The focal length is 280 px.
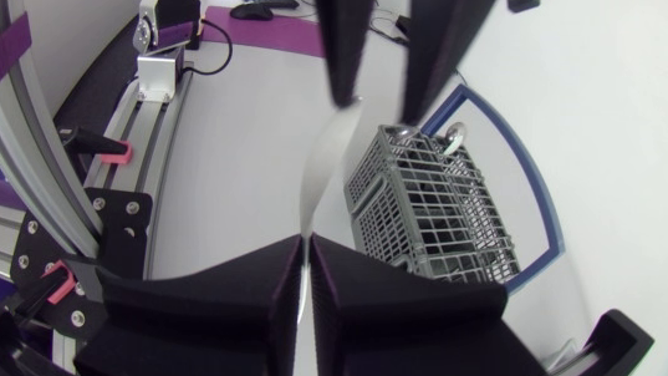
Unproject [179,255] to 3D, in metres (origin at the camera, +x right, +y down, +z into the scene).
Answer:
(-0.214, 0.100, 0.349)

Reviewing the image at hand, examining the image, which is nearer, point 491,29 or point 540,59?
point 540,59

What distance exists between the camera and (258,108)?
0.51 meters

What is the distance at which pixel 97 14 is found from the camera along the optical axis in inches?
52.06

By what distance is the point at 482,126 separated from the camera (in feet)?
2.51

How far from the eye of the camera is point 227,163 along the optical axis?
1.452 feet

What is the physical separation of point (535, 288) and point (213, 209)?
536 mm

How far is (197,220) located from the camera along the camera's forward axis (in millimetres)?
386

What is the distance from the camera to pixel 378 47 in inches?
27.95

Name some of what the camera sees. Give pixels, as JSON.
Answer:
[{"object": "pale knife", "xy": [324, 169]}, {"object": "basket", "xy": [433, 217]}]

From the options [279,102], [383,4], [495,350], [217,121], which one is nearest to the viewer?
[495,350]

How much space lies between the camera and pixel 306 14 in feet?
2.24

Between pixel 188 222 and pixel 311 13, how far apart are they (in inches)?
25.49

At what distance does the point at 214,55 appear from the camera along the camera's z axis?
53.8 centimetres

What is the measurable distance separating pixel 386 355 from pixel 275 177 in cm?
42.4

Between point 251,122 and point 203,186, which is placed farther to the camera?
point 251,122

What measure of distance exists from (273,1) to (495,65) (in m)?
0.70

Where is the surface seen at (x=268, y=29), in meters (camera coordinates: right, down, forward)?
(-0.163, -0.405, 0.628)
